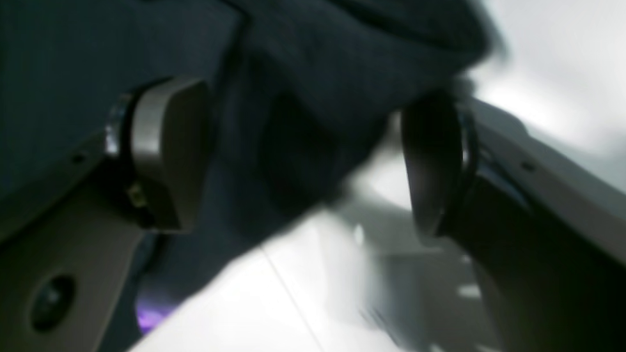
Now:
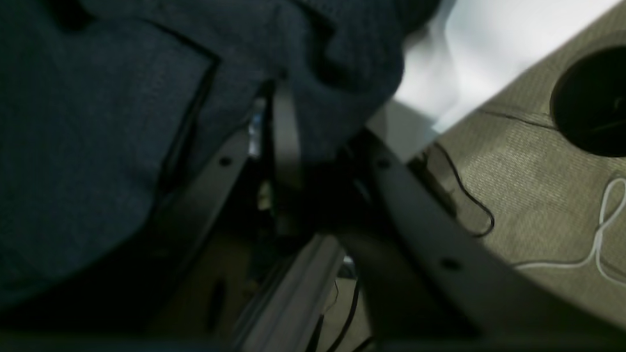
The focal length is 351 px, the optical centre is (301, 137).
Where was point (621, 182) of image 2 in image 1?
out of view
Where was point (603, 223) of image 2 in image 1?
out of view
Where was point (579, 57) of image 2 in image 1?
out of view
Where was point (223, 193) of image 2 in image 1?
on the gripper
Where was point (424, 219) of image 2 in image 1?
on the gripper
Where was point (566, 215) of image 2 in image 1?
out of view
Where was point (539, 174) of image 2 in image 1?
out of view
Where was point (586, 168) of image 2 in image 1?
out of view
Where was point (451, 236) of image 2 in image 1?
on the gripper
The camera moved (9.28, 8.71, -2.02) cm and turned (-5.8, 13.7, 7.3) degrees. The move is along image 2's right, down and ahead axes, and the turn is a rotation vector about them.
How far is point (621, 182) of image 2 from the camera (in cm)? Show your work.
Same point in image 1: out of view, so can't triangulate
Depth by eye ≈ 74.5 cm
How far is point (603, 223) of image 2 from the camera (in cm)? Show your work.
Same point in image 1: out of view, so can't triangulate
Depth by eye ≈ 77.5 cm
